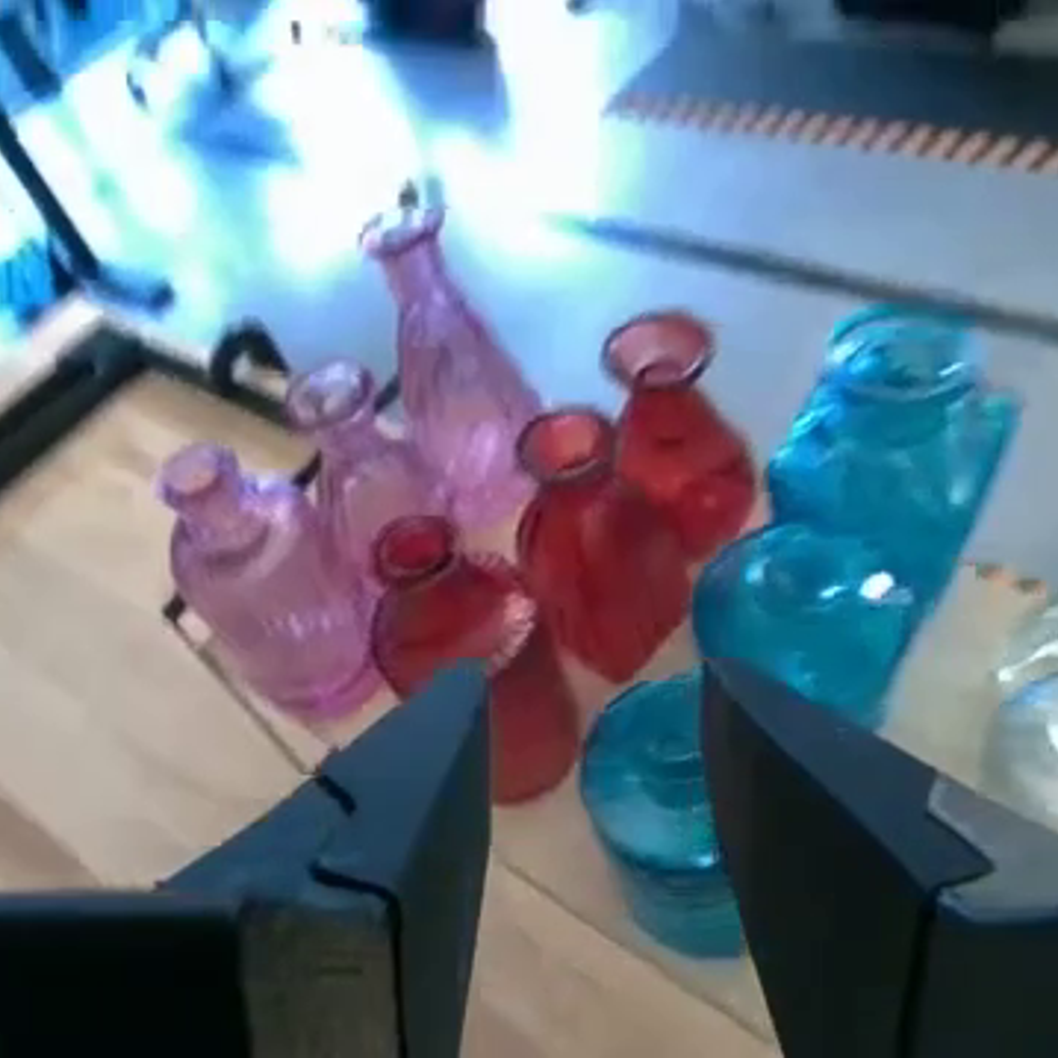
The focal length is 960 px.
Q1. What would you say the width of the ribbed pink vase seen at (x=278, y=596) is?
A1. I'd estimate 0.055 m.

Q2. What's the distance to the taller pink vase seen at (x=467, y=399) from the camera position?
A2. I'd say 0.431 m.

Q3. How far away from the viewer does the red vase seen at (x=599, y=546) sit?
A3. 0.345 m from the camera.

Q4. What's the camera's distance to the ribbed pink vase seen at (x=278, y=596)?
A4. It's about 0.358 m away.

